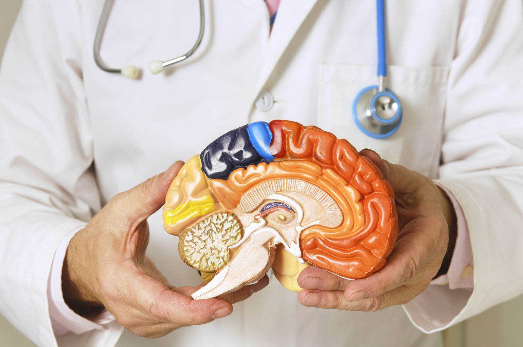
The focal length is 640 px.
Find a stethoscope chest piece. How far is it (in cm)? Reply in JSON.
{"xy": [377, 112], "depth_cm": 52.3}
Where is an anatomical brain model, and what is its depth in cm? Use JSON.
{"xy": [279, 208], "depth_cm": 45.1}
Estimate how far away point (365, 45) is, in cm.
54.9
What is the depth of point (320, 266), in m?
0.452
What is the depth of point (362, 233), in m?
0.435
